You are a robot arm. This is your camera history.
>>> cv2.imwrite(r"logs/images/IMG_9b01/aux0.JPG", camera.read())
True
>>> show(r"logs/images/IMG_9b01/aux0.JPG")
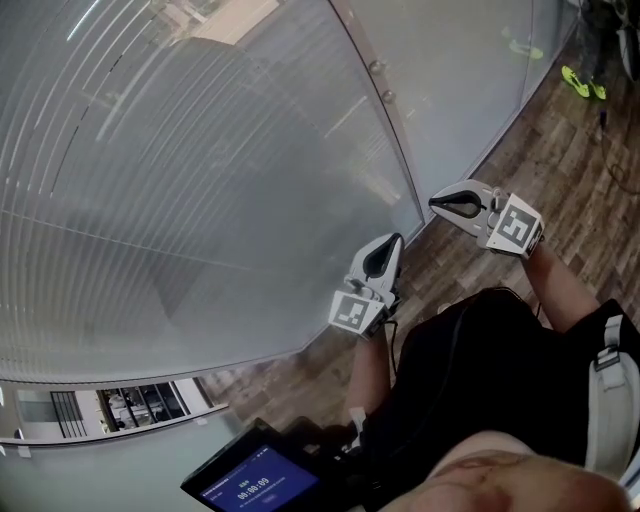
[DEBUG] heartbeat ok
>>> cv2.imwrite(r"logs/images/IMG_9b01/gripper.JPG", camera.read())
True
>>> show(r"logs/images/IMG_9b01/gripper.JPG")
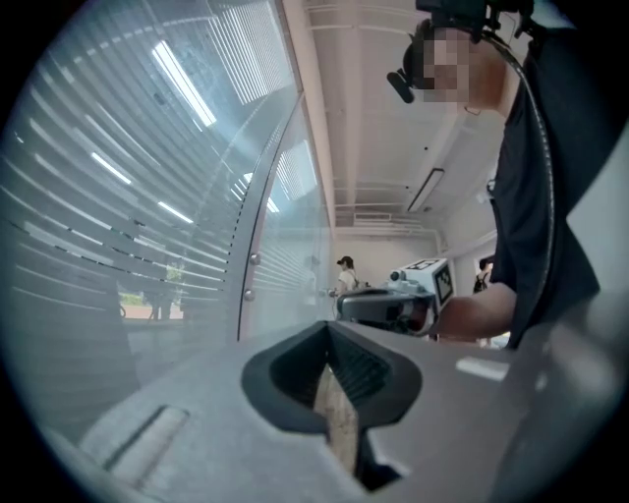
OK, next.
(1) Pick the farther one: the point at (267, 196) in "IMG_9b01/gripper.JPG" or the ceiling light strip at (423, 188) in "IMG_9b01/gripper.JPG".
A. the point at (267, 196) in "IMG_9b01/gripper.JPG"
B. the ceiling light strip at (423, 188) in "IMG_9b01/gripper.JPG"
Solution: B
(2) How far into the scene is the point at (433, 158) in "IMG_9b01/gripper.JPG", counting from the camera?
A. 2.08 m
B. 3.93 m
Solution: A
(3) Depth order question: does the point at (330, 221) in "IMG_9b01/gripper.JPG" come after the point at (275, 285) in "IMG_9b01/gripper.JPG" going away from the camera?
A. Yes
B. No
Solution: A
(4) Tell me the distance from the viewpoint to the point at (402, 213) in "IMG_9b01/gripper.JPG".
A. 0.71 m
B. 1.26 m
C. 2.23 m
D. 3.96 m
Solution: D
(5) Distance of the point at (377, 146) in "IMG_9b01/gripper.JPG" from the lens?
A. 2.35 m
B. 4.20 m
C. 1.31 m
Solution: A
